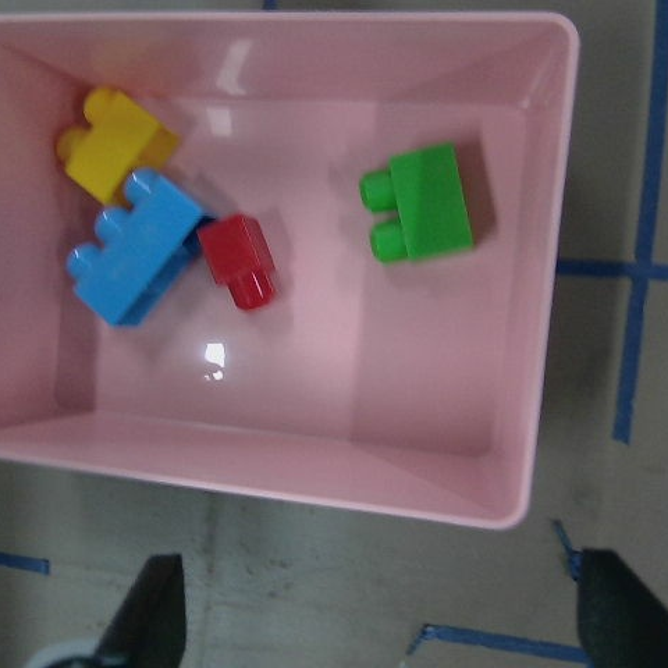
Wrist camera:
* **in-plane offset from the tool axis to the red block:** Left by 7.1 cm / up by 8.7 cm
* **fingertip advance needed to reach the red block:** 24.3 cm
